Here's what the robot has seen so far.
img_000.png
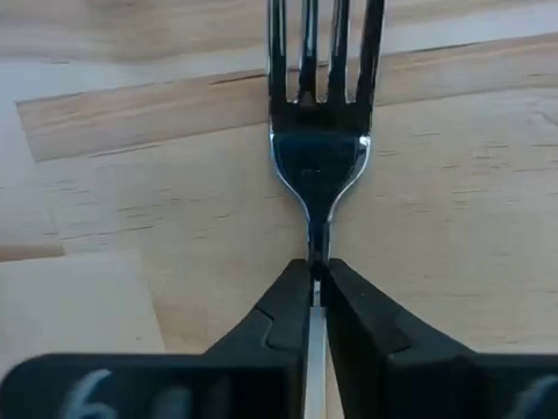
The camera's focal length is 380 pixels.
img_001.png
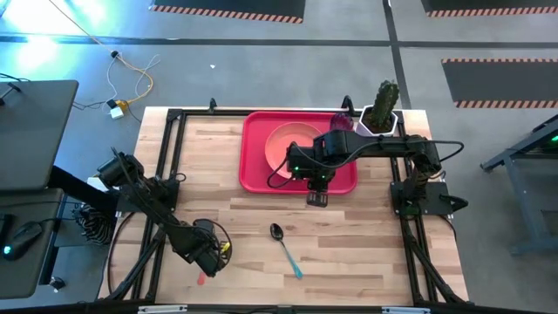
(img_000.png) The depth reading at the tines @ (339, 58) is 94 mm.
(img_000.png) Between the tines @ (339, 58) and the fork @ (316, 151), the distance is 24 mm.
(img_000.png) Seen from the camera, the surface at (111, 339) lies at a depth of 129 mm.
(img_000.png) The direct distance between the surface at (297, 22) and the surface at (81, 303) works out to 109 mm.
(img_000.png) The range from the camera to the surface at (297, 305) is 75 mm.
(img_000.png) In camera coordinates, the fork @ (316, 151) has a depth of 97 mm.
